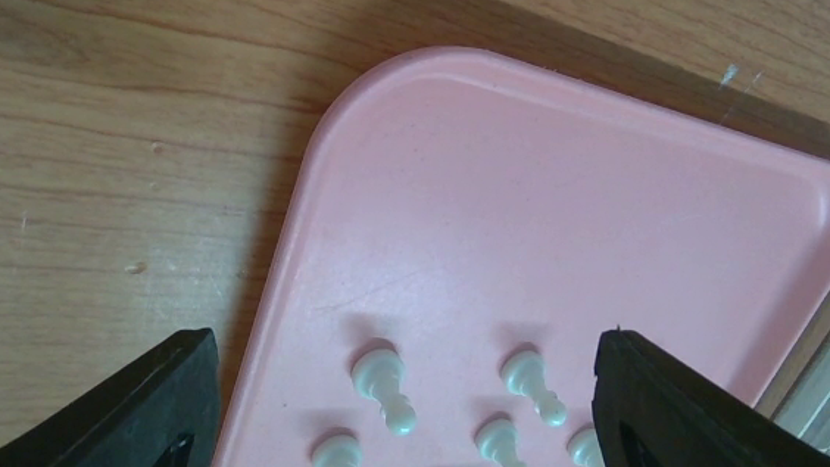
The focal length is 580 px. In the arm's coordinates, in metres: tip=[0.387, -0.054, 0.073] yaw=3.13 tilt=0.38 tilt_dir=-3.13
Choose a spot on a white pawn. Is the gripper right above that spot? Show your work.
White pawn: at (377, 374)
Where the gripper would land: (323, 208)
Error right in the image ≈ 0.012 m
Error up in the image ≈ -0.053 m
Image right, in the arm's axes = (cos(yaw), sin(yaw)) = (cos(3.13), sin(3.13)) = (-1.000, 0.012)
Image up, in the arm's axes = (-sin(yaw), cos(yaw)) = (-0.012, -1.000)
Move = error right × image right + error up × image up = 0.012 × (-1.000, 0.012) + (-0.053) × (-0.012, -1.000) = (-0.011, 0.053) m
New position = tip + move = (0.387, -0.054) + (-0.011, 0.053) = (0.376, -0.001) m
Length of the move = √((-0.011)² + 0.053²) = 0.054 m
Lined up (within 0.02 m)? 0.054 ≥ 0.02, so no
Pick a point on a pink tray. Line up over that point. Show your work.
Pink tray: at (492, 205)
Where the gripper would land: (323, 208)
Error right in the image ≈ 0.048 m
Error up in the image ≈ -0.008 m
Image right, in the arm's axes = (cos(yaw), sin(yaw)) = (cos(3.13), sin(3.13)) = (-1.000, 0.012)
Image up, in the arm's axes = (-sin(yaw), cos(yaw)) = (-0.012, -1.000)
Move = error right × image right + error up × image up = 0.048 × (-1.000, 0.012) + (-0.008) × (-0.012, -1.000) = (-0.048, 0.009) m
New position = tip + move = (0.387, -0.054) + (-0.048, 0.009) = (0.339, -0.045) m
Length of the move = √((-0.048)² + 0.009²) = 0.049 m
Lined up already (within 0.02 m)? 0.049 ≥ 0.02, so no
